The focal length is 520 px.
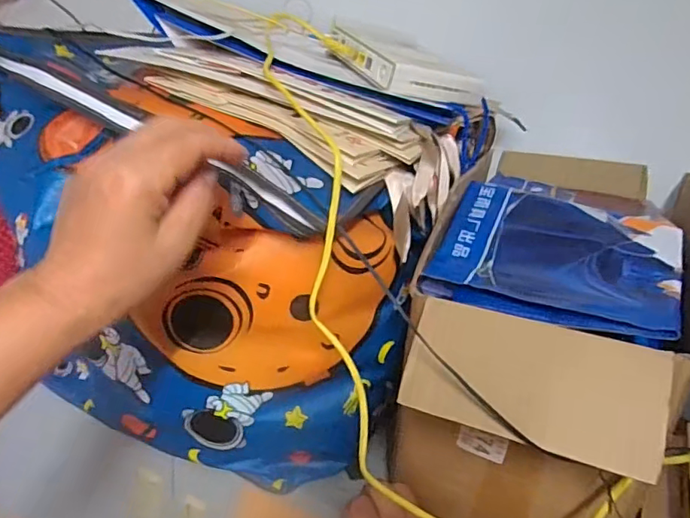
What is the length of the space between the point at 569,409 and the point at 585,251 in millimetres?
146

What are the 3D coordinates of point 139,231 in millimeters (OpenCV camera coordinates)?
(-109, -15, 275)

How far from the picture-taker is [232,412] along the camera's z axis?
0.476 m

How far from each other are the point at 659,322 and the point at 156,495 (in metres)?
0.581

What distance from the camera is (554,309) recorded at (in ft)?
1.325

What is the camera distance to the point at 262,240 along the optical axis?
44.2 centimetres

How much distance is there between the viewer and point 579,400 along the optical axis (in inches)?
15.03

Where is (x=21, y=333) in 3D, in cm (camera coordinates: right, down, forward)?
(-15.9, 3.6, 25.5)

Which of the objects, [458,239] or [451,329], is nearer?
[451,329]

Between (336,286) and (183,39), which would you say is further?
(183,39)

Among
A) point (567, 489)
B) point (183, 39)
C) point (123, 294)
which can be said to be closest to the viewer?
point (123, 294)

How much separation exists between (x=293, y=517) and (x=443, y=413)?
9.06 inches

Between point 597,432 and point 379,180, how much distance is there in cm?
25.6

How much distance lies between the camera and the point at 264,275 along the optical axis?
0.440 metres

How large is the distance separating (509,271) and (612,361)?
107 millimetres

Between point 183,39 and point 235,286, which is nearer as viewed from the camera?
point 235,286

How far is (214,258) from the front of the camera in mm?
446

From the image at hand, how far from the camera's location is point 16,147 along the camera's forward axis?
1.636 ft

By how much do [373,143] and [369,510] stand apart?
322 millimetres

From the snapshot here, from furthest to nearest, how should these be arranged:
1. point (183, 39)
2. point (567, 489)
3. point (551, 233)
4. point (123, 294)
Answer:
point (183, 39), point (551, 233), point (567, 489), point (123, 294)

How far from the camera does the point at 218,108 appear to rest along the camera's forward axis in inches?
19.09

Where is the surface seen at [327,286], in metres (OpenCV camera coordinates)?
(-0.016, 0.024, 0.461)

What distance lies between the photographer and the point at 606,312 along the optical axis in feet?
1.268
